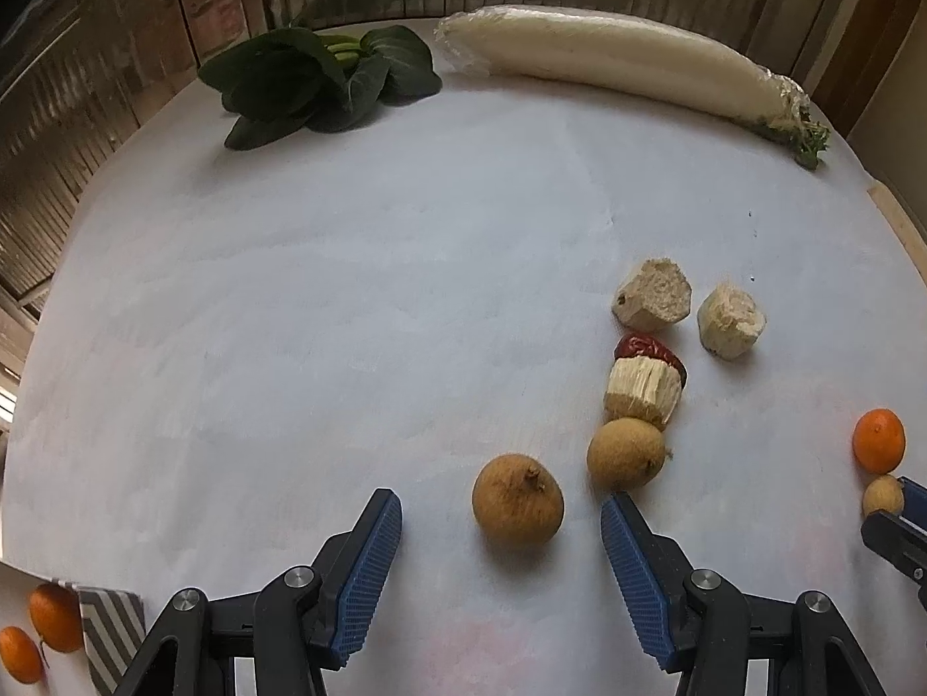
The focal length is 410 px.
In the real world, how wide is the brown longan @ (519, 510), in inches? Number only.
1.0
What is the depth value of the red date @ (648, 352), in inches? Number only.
5.3
